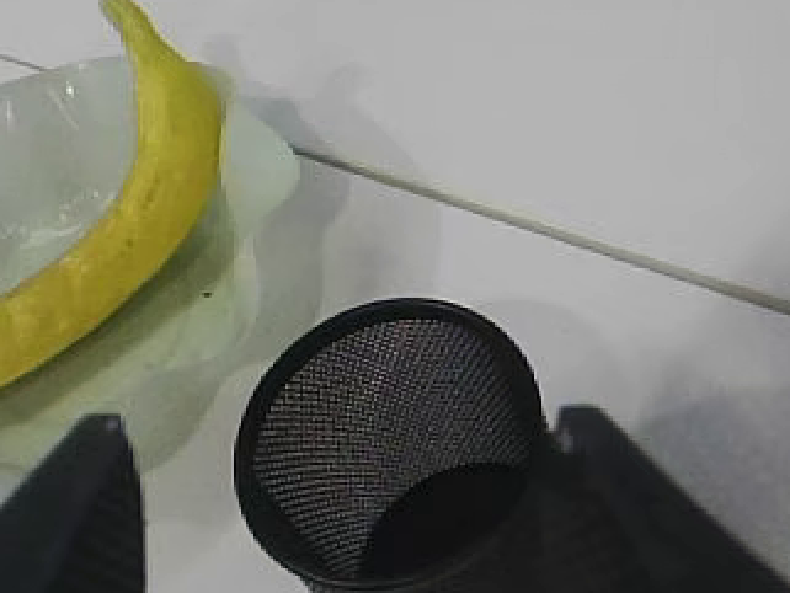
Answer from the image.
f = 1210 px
Q1. Is the separation between the banana and the tool tip below 0.72m?
A1. Yes

